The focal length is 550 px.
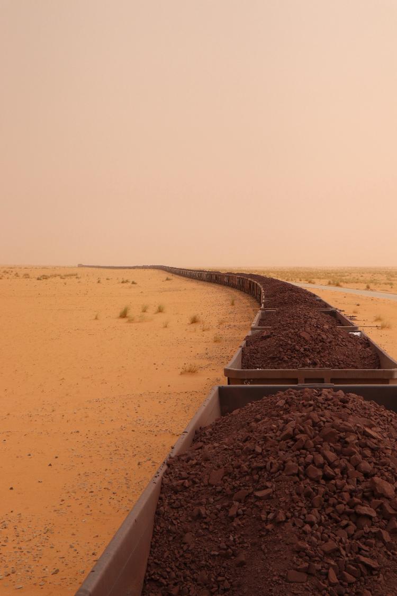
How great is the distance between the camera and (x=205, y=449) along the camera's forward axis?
3975 millimetres

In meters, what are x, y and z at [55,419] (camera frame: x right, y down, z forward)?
(-1.88, 1.60, 7.21)

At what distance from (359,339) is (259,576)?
6586 mm

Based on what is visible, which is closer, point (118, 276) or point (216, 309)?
point (216, 309)

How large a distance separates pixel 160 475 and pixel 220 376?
5955 mm

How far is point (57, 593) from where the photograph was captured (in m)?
3.37

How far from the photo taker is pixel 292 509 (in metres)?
3.10

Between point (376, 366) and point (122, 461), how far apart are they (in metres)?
4.00

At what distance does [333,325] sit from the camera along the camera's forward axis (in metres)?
10.2

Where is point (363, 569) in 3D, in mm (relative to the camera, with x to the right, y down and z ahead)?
(816, 1340, 2707)

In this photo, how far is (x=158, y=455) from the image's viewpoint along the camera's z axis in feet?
18.7

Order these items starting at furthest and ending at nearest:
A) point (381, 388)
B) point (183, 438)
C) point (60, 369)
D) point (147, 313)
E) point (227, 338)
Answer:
point (147, 313)
point (227, 338)
point (60, 369)
point (381, 388)
point (183, 438)

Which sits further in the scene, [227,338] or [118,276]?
[118,276]

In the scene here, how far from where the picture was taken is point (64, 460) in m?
5.69

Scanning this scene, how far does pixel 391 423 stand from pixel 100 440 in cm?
337

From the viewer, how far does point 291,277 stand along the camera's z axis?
6681 cm

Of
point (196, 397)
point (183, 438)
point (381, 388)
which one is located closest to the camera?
point (183, 438)

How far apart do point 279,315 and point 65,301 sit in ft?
56.3

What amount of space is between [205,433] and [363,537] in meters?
1.79

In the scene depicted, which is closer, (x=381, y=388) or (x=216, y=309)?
(x=381, y=388)

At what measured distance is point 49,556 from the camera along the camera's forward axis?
381cm

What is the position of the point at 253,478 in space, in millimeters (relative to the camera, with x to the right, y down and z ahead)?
(343, 1128, 3438)

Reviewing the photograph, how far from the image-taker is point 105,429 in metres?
6.71
